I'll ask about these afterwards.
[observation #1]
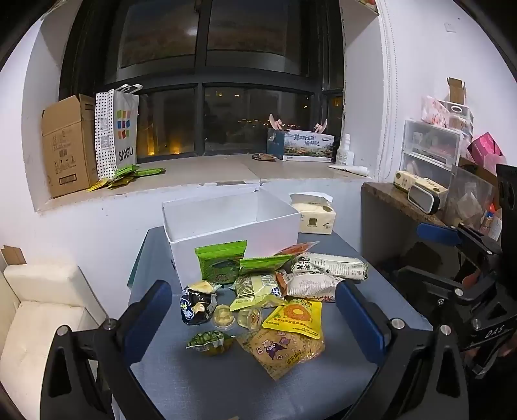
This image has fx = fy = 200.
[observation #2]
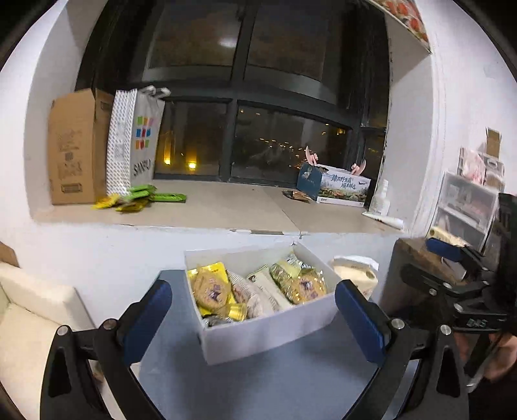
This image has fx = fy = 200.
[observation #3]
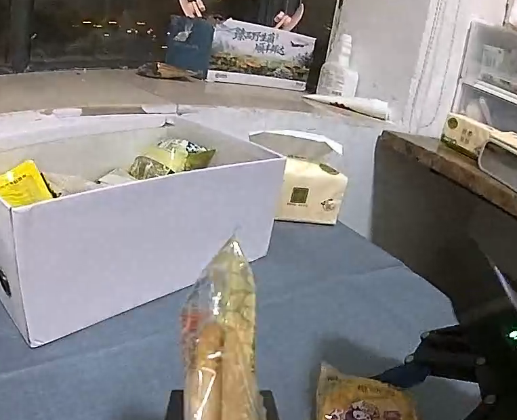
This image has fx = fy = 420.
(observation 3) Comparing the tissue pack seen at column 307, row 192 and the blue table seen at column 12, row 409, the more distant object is the tissue pack.
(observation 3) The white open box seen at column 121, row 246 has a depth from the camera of 12.2 in.
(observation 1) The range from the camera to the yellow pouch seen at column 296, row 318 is 10.7 in.
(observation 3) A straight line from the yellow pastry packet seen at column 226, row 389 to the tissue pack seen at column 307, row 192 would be 18.9 in long.
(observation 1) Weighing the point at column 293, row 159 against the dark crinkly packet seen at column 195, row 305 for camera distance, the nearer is the dark crinkly packet seen at column 195, row 305.
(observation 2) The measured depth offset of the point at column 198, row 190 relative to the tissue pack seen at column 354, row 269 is 12.8 in.
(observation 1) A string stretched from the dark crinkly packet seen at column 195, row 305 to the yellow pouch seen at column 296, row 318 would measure 6.1 in.
